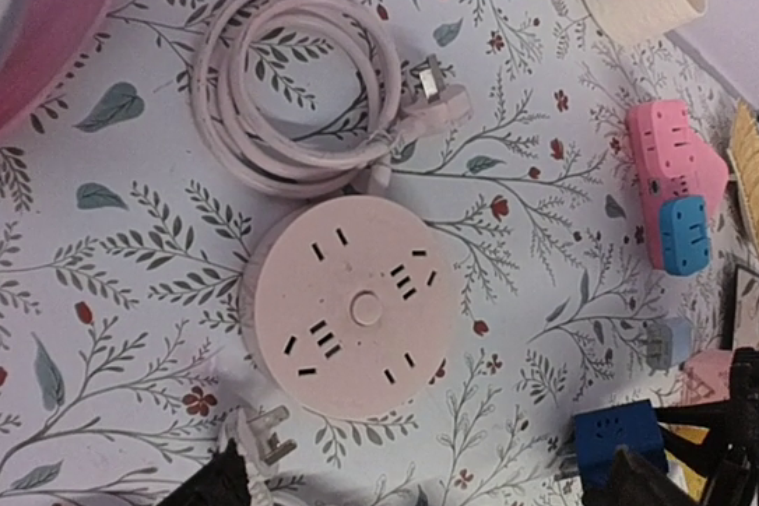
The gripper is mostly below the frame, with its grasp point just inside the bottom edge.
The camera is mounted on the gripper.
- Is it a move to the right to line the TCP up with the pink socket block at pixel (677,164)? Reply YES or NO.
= YES
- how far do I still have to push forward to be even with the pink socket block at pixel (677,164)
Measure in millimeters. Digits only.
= 281
